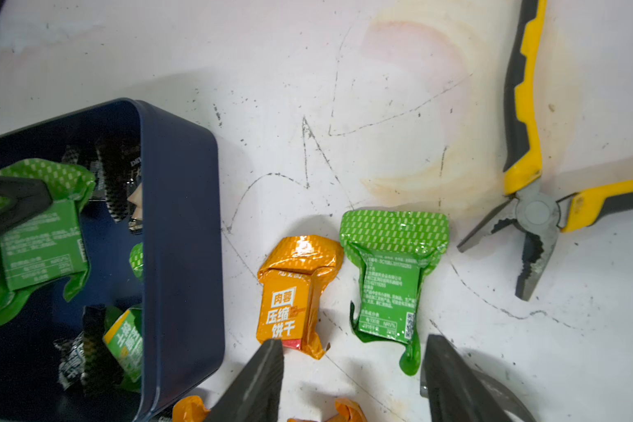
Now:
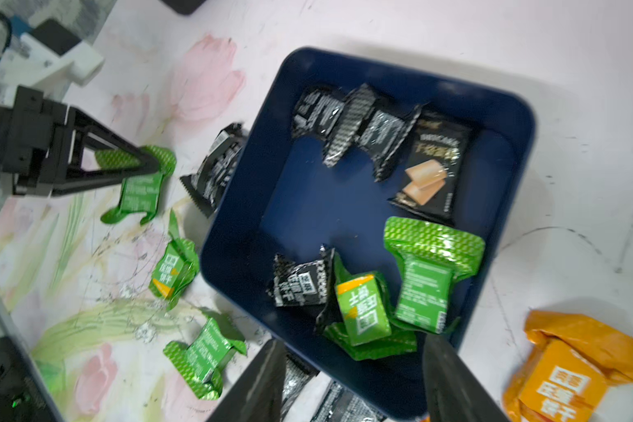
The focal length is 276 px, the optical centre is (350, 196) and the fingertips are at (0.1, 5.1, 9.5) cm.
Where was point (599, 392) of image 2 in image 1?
[307, 293]
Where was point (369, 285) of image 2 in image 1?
[129, 318]
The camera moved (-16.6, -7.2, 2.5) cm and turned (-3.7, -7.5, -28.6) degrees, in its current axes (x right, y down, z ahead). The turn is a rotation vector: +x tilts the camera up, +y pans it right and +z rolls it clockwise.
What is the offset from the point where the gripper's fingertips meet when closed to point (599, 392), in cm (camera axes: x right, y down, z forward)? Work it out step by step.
Match in image 1: (307, 293)
Lens distortion: small
Without the rotation = (307, 293) rotated by (3.7, 7.5, 28.6) degrees = (307, 250)
Shift in x = 307 − 599 = -292 px
Pixels from centre = 307 − 350 = -43 px
Depth = (focal length × move right − pixels from centre × move ahead) / shift = (276 × (-16.6) − (-43) × 2.5) / (-292) = (-4581.6 − (-107.5)) / (-292) = -4474.1 / (-292) = 15.3 cm
Right of the camera ≈ 13.8 cm
Down from the camera ≈ 10.2 cm
From the fingertips = (right, down, depth) − fingertips = (13.8, 10.2, 15.3) − (0.1, 5.1, 9.5) = (13.7, 5.1, 5.8) cm
Between the fingers? no
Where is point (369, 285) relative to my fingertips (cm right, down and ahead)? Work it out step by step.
Match in image 1: (129, 318)
Lens distortion: small
Without the rotation = (129, 318) rotated by (3.7, 7.5, 28.6) degrees = (161, 189)
Shift in x = 161 − 369 = -208 px
Pixels from centre = 161 − 350 = -189 px
Depth = (focal length × move right − pixels from centre × move ahead) / shift = (276 × (-16.6) − (-189) × 2.5) / (-208) = (-4581.6 − (-472.5)) / (-208) = -4109.1 / (-208) = 19.8 cm
Right of the camera ≈ 1.4 cm
Down from the camera ≈ 5.9 cm
From the fingertips = (right, down, depth) − fingertips = (1.4, 5.9, 19.8) − (0.1, 5.1, 9.5) = (1.3, 0.8, 10.3) cm
Between the fingers? no
